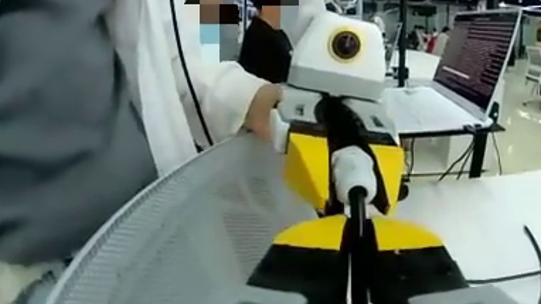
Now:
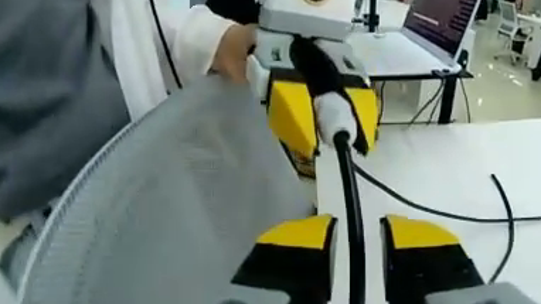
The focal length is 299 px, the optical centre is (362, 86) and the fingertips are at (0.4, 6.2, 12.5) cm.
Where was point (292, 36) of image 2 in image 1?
[320, 94]
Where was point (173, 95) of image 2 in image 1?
[204, 152]
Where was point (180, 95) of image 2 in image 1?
[211, 152]
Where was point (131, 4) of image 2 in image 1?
[160, 60]
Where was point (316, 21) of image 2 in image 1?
[346, 80]
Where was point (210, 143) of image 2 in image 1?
[239, 197]
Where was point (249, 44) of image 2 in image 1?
[275, 100]
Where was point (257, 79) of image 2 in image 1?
[276, 132]
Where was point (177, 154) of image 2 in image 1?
[206, 206]
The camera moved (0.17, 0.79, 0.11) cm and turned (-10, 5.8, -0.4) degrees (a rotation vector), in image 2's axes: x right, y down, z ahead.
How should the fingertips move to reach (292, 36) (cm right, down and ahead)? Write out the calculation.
Same point in image 1: (320, 94)
Lens distortion: small
With the camera's turn undone = (320, 94) rotated by (10, -5.8, 0.4) degrees = (288, 41)
Shift in y = 41 − 36 = 5 px, too small to triangulate
Estimated depth ≈ 24.1 cm
Right of the camera ≈ -5.8 cm
Down from the camera ≈ -4.2 cm
From the fingertips = (right, down, depth) − fingertips = (-5.8, -4.2, 24.1) − (0.4, 6.2, 12.5) = (-6.2, -10.4, 11.6) cm
Between the fingers? no
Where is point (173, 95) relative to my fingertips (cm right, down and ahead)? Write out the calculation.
Same point in image 1: (204, 152)
Lens distortion: too large to triangulate
Estimated depth ≈ 22.9 cm
Right of the camera ≈ -16.9 cm
Down from the camera ≈ 0.8 cm
From the fingertips = (right, down, depth) − fingertips = (-16.9, 0.8, 22.9) − (0.4, 6.2, 12.5) = (-17.3, -5.4, 10.4) cm
Between the fingers? no
